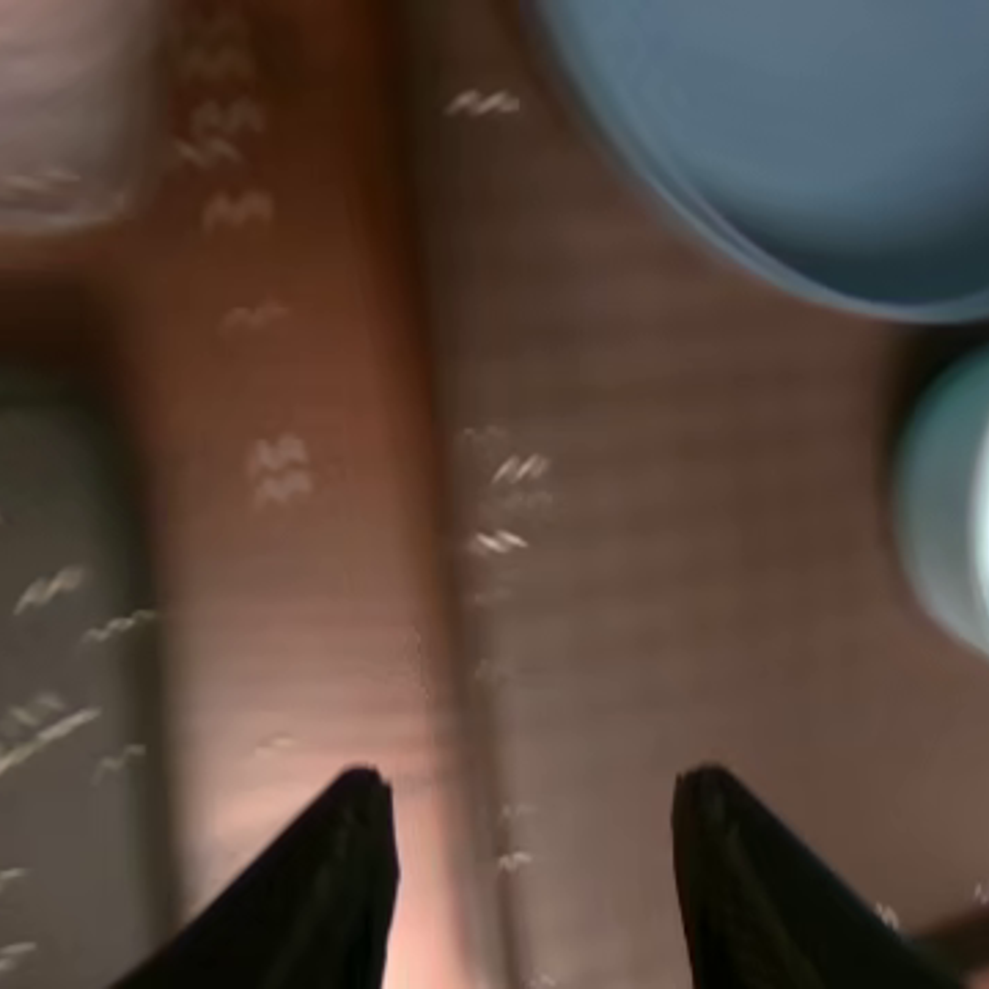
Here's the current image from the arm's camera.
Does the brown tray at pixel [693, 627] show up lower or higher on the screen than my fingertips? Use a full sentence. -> In the photo, the brown tray at pixel [693, 627] appears higher than the fingertips.
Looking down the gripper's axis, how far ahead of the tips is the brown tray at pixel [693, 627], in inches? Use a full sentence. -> The brown tray at pixel [693, 627] lies ahead of the gripper tips, along the gripper axis, by 5.7 inches.
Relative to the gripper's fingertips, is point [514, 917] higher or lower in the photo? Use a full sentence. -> In the photo, point [514, 917] appears lower than the gripper's fingertips.
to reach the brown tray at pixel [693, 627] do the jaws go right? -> yes
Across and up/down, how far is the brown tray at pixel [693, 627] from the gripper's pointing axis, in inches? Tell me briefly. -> Shift 1.9 inches to the right and 3.0 inches down.
